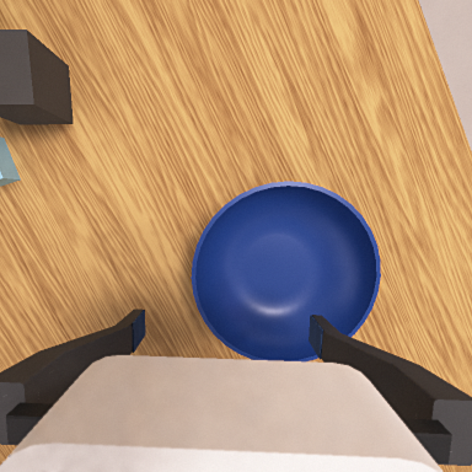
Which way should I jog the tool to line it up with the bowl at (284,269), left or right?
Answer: Right.
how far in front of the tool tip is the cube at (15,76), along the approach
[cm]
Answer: 2.5 centimetres.
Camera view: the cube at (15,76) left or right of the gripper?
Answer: Left.
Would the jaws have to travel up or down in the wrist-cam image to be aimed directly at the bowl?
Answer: Up.
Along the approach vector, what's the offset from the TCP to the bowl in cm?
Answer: 7.1 centimetres.
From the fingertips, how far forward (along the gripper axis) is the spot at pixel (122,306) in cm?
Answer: 7.3 centimetres.
